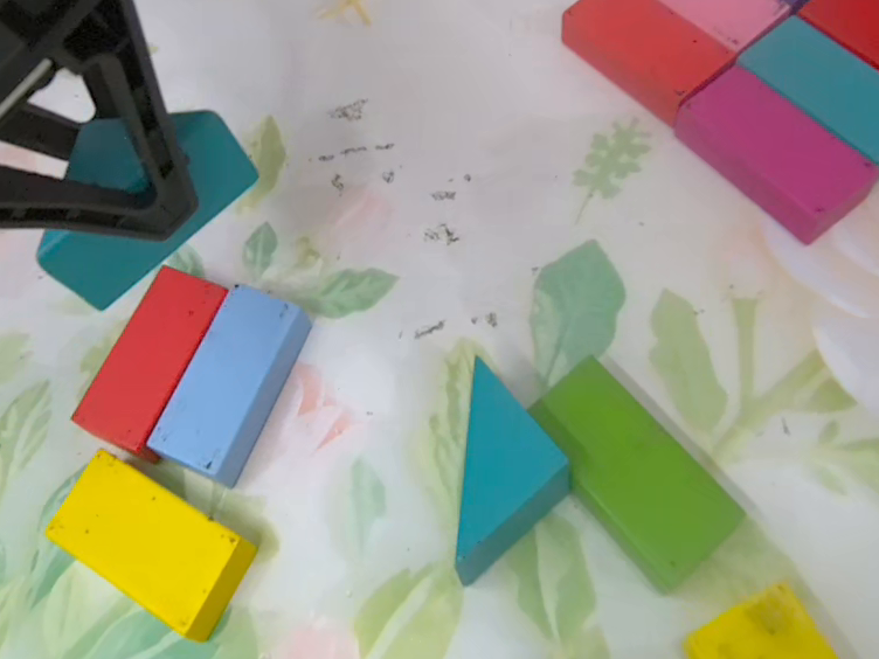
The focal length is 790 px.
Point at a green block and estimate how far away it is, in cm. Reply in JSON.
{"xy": [649, 493], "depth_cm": 21.7}
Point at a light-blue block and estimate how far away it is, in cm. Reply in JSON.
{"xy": [236, 376], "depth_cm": 25.6}
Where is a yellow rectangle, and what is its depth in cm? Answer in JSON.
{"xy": [127, 527], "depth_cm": 24.0}
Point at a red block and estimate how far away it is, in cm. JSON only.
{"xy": [151, 356], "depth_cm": 26.5}
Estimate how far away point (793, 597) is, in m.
0.20
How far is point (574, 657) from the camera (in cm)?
21.6
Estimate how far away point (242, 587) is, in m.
0.24
